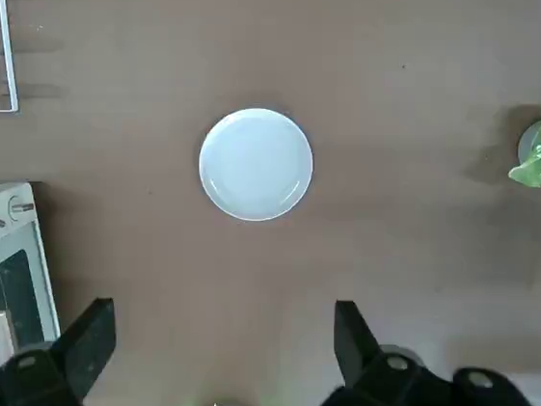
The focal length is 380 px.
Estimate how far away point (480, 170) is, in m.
0.63
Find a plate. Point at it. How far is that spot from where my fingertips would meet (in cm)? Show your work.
Where the fingertips would meet: pixel (226, 306), depth ≈ 15.6 cm
Plate: pixel (256, 157), depth ≈ 61.5 cm
Ahead = object depth - fingertip depth = 61.5 - 15.6 = 45.9 cm
Right of the fingertips ≈ 2.5 cm
Down from the fingertips ≈ -9.5 cm
Straight-line distance = √(ahead² + right² + down²) = √(45.9² + 2.5² + (-9.5)²) = 46.9 cm
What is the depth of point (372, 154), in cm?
62.6
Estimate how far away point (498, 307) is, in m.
0.68
